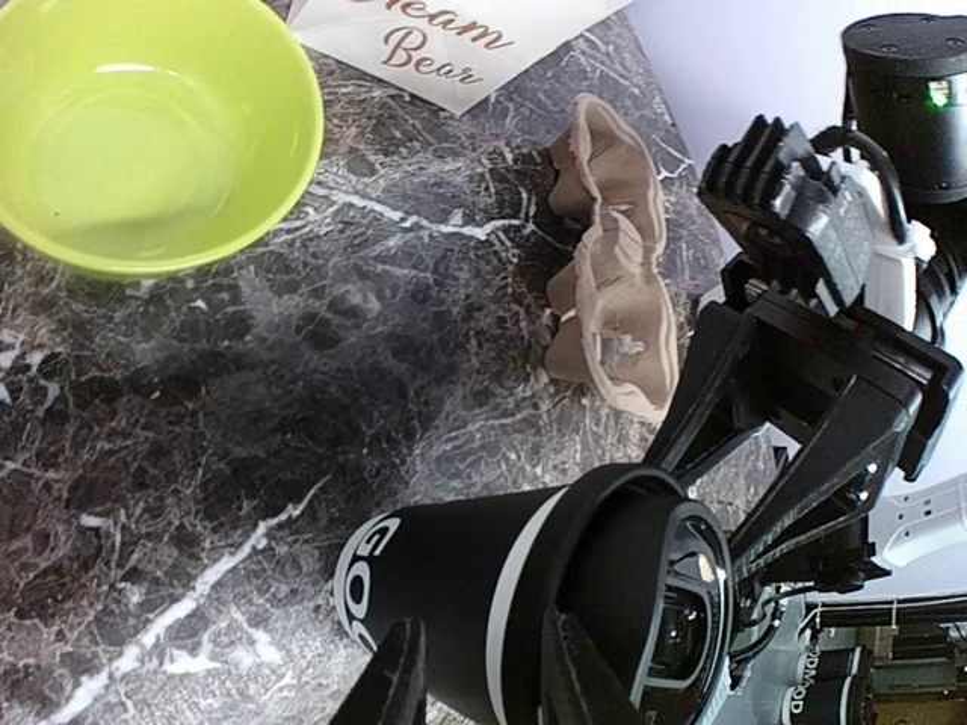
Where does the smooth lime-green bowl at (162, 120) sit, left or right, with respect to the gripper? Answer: Left.
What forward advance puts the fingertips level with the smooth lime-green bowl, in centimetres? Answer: 10.6 cm.
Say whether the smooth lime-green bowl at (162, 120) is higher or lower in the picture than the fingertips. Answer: Higher.
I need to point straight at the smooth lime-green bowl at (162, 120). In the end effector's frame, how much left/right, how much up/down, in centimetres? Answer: 11.2 cm to the left / 10.6 cm up.
